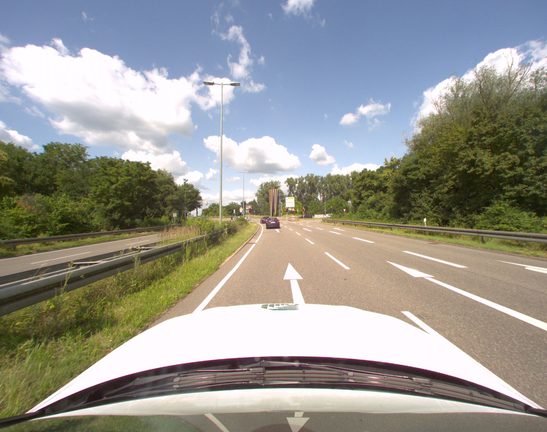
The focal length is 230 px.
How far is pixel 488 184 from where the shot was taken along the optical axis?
1489cm

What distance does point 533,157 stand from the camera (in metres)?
11.7

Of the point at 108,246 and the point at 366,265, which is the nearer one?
the point at 366,265

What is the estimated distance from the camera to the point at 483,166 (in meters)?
13.4

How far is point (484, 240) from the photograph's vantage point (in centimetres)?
1030

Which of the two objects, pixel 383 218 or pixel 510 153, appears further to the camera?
pixel 383 218

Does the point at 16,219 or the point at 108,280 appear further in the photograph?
the point at 16,219

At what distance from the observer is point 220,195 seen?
1511 centimetres

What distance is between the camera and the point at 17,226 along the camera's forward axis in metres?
18.1

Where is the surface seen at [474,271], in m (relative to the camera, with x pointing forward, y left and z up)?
(5.93, -5.26, -1.43)

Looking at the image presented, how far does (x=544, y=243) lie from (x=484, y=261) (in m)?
3.69

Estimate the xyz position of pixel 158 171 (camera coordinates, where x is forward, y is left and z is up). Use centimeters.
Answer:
(4536, 2246, 859)

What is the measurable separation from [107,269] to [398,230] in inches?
752

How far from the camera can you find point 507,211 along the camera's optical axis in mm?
12123

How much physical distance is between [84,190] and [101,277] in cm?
4858

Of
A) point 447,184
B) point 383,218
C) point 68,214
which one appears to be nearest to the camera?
point 447,184

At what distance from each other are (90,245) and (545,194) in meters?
27.2

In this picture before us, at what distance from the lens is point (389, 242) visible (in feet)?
41.1

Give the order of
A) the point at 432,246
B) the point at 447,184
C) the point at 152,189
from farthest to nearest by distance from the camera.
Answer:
1. the point at 152,189
2. the point at 447,184
3. the point at 432,246

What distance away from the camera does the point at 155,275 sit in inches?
219

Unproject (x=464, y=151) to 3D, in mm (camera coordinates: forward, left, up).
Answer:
(15505, -13079, 4326)

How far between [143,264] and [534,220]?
16.6 metres

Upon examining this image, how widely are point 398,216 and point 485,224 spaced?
10940mm
